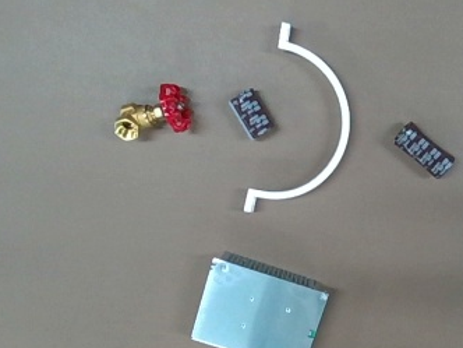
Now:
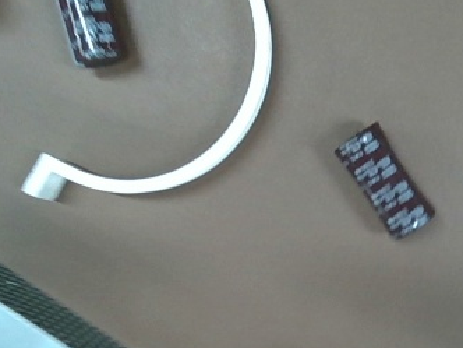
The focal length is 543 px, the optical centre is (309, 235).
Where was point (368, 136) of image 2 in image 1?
[410, 131]
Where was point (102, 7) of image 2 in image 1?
[259, 108]
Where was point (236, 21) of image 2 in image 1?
[322, 90]
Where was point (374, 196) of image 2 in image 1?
[421, 160]
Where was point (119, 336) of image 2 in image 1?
[305, 273]
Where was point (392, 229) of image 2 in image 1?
[435, 174]
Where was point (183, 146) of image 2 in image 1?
[312, 163]
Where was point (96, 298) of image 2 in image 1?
[288, 256]
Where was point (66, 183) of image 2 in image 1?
[257, 201]
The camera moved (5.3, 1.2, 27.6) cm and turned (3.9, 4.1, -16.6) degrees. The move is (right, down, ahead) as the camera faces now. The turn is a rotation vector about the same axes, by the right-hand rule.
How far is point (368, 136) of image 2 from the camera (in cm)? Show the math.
Same point in image 1: (410, 131)
Lens distortion: small
With the camera's turn undone = (410, 131) rotated by (-3.9, -4.1, 16.6) degrees = (390, 196)
Parallax in y = 196 − 136 = 60 px
Pixels from centre = 196 − 235 = -39 px
Depth = (focal length × move down − pixels from centre × move ahead) ÷ parallax = (543 × 1.2 − (-39) × 27.6) ÷ 60 = (651.6 − (-1076.4)) ÷ 60 = 1728 ÷ 60 = 28.8 cm
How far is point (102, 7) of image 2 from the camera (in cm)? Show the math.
Same point in image 1: (259, 108)
Lens distortion: small
With the camera's turn undone = (259, 108) rotated by (-3.9, -4.1, 16.6) degrees = (254, 131)
Parallax in x = 254 − 102 = 152 px
Pixels from centre = 254 − 309 = -55 px
Depth = (focal length × move right − pixels from centre × move ahead) ÷ parallax = (543 × 5.3 − (-55) × 27.6) ÷ 152 = (2877.9 − (-1518)) ÷ 152 = 4395.9 ÷ 152 = 28.9 cm
